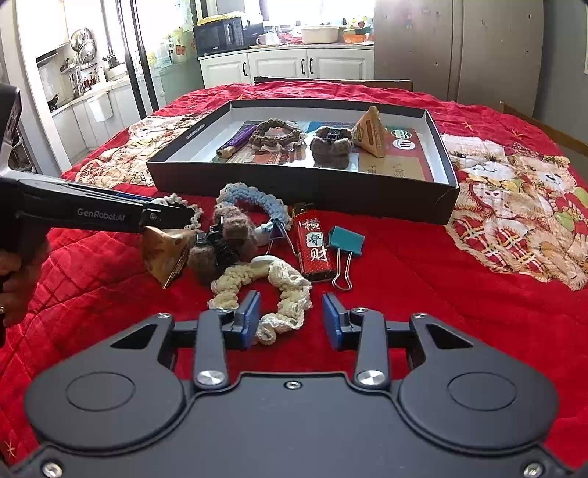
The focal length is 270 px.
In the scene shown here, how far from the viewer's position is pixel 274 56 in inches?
63.58

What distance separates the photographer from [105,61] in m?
2.448

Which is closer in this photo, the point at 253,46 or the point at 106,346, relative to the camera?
the point at 106,346

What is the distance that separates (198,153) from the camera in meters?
0.362

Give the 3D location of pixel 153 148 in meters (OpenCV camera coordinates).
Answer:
(-0.238, -0.143, 0.414)

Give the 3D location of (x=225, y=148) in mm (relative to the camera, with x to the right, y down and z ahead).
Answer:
(-84, -103, 324)

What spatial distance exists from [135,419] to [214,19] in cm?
229.4

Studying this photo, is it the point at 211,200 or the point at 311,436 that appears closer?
the point at 311,436

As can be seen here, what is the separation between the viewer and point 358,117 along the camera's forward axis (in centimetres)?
37.6

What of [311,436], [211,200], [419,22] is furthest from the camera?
[419,22]

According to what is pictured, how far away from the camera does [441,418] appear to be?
0.038 metres

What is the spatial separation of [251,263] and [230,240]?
0.021 metres

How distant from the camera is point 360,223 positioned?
23.2cm

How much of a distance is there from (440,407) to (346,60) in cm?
186.0

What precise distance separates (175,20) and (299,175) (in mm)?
2327

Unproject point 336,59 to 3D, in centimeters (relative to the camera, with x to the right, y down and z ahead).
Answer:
(28.6, -111.2, 150.0)

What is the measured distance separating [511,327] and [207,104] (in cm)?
64.9

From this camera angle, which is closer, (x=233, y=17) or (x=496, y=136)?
(x=496, y=136)

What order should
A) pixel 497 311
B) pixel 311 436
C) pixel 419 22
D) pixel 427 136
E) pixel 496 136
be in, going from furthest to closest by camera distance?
1. pixel 419 22
2. pixel 496 136
3. pixel 427 136
4. pixel 497 311
5. pixel 311 436

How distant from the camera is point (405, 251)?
20.3cm

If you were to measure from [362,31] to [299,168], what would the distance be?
182.1 centimetres

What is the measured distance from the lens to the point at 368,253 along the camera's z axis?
0.673 ft

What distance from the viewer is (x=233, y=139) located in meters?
0.338
